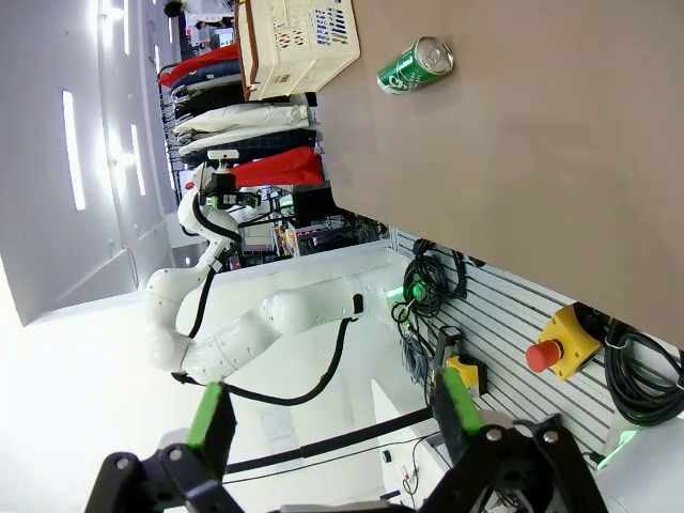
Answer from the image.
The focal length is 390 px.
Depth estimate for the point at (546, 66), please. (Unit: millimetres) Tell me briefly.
In camera coordinates, the point at (546, 66) has a depth of 278 millimetres.
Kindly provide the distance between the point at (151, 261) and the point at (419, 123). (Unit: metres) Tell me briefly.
Between the point at (151, 261) and the point at (419, 123), the distance is 4.977 metres.
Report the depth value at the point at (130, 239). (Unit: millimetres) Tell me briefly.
The camera is separated from the point at (130, 239) by 4184 millimetres.
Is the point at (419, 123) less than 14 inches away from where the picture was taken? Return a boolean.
false
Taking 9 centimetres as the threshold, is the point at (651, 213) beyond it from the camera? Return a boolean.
true
